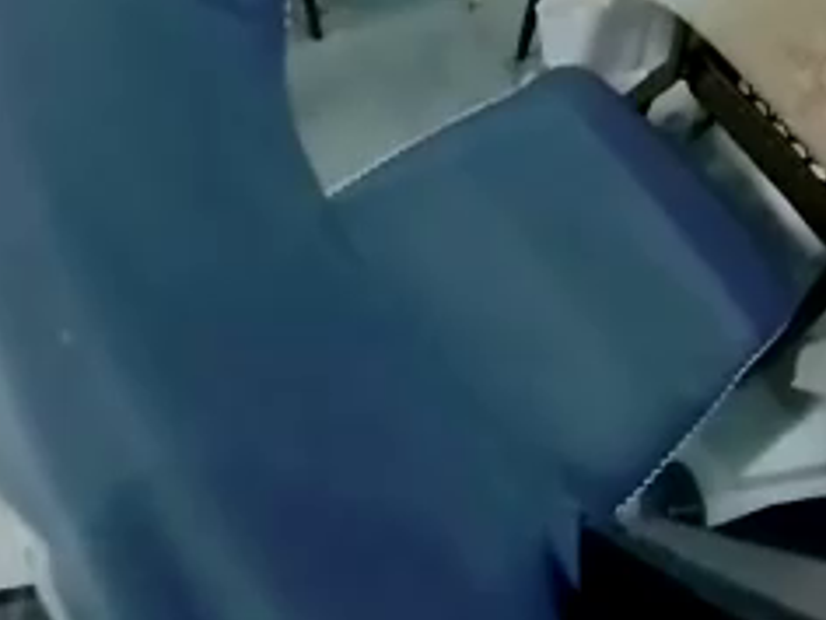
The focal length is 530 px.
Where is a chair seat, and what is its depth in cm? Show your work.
Position in the image: (572, 257)
Edges: (451, 126), (708, 404)
Span in pixels = √((708 - 451)² + (404 - 126)²) = 379 px
Actual span ≈ 33.7 cm
Distance from the camera = focal length · actual span / span in pixels = 530 · 33.7 / 379 = 47.1 cm
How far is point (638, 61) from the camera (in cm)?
77.2
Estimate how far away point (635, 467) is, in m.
0.360
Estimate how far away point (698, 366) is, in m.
0.420
